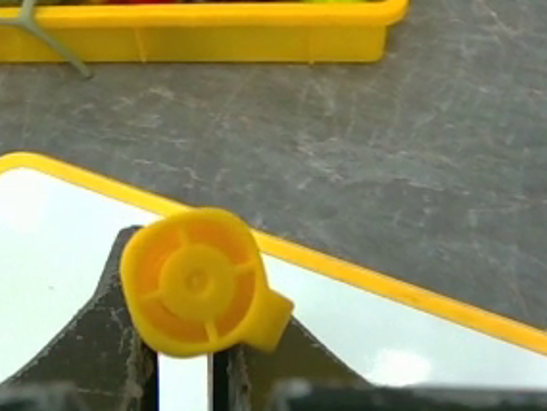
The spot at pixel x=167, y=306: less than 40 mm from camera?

Nope

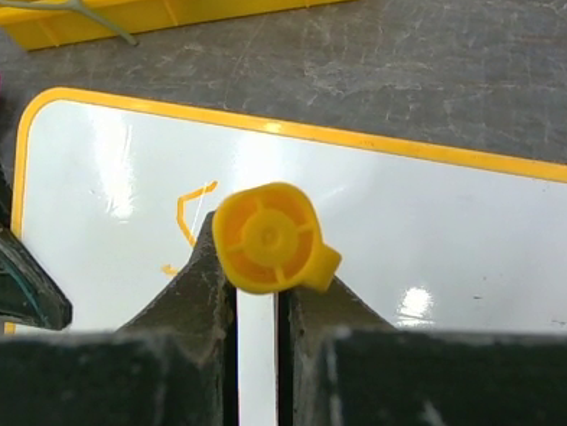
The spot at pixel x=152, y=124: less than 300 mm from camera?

Yep

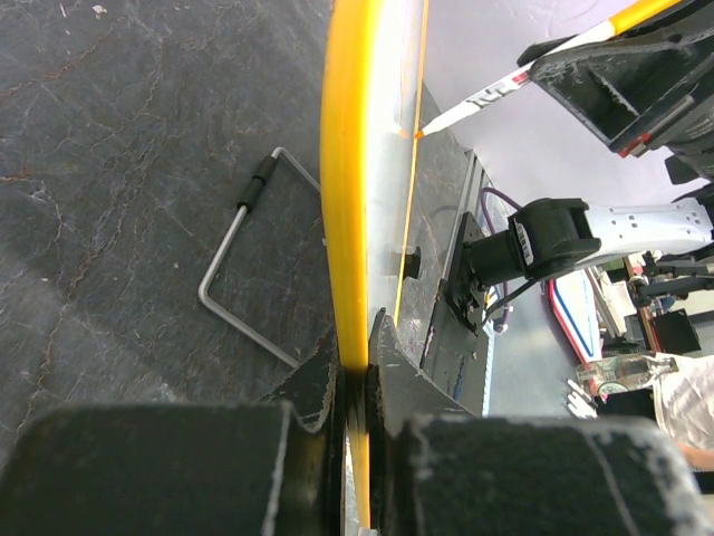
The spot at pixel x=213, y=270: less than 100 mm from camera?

Nope

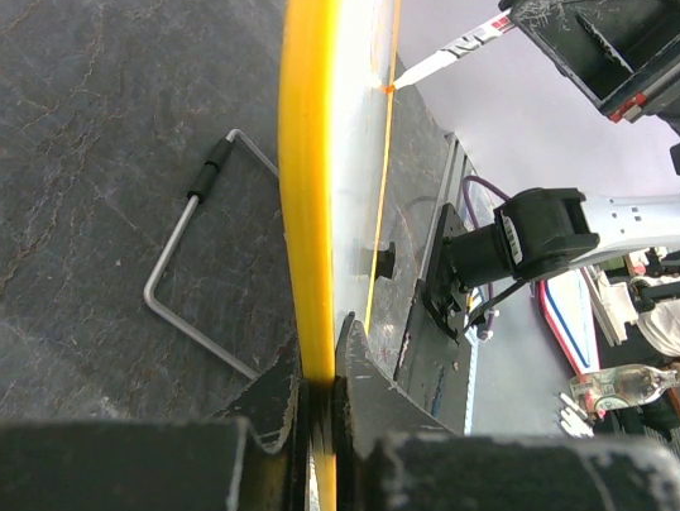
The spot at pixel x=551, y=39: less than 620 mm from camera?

Yep

